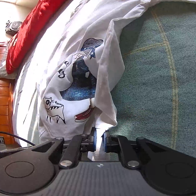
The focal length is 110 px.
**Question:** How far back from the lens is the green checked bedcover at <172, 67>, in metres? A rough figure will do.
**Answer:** 0.12 m

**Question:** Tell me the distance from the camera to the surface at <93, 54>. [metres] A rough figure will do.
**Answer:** 0.15 m

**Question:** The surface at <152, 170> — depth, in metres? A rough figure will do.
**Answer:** 0.04 m

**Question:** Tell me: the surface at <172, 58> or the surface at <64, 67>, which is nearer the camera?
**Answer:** the surface at <172, 58>

